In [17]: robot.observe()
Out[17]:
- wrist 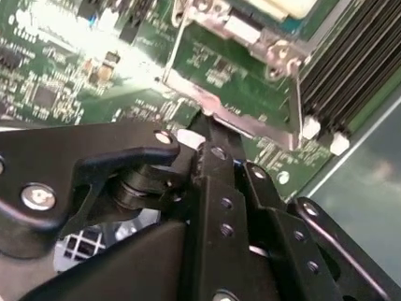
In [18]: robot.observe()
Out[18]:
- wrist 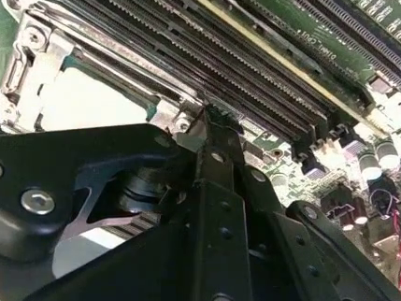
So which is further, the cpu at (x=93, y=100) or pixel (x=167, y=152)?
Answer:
the cpu at (x=93, y=100)
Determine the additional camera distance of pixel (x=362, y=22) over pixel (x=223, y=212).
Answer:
2.9 cm
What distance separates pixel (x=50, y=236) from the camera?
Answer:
6.7 cm
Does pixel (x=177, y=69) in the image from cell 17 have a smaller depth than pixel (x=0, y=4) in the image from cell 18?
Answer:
no
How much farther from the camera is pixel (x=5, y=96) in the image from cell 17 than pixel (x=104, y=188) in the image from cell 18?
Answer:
9.3 cm
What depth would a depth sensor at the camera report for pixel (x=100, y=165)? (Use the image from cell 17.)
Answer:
9.0 cm
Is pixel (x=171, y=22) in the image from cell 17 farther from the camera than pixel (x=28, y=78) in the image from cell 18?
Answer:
yes
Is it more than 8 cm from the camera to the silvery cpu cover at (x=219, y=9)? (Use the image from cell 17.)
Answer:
yes
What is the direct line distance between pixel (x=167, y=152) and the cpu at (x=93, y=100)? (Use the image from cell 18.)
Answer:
5.9 cm
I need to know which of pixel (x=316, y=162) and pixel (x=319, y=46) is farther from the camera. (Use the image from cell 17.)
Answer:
pixel (x=316, y=162)
